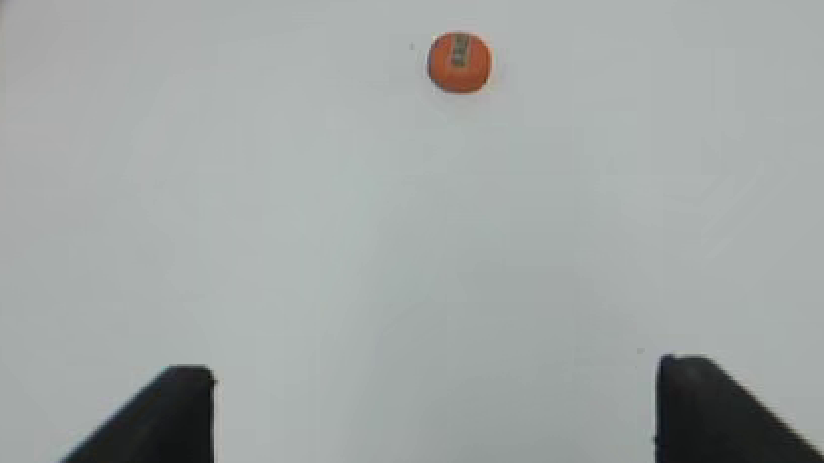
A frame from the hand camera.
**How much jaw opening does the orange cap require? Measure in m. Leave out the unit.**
0.028

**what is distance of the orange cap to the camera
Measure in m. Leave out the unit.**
0.436

